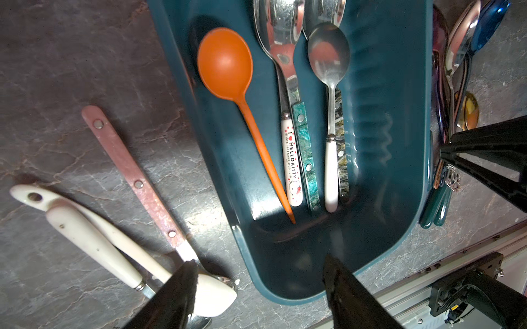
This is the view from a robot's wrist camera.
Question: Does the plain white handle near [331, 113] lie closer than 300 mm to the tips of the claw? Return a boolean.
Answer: true

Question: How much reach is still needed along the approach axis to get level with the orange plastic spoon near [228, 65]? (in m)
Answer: 0.087 m

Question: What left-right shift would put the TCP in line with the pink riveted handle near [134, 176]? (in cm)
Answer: left 9.4 cm

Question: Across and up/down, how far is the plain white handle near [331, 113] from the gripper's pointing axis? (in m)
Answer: right 0.065 m and up 0.049 m

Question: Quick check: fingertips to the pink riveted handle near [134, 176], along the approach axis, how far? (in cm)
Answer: 5.5 cm

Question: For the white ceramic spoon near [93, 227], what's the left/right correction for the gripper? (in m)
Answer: left 0.123 m

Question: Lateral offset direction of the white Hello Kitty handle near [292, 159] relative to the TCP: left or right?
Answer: right

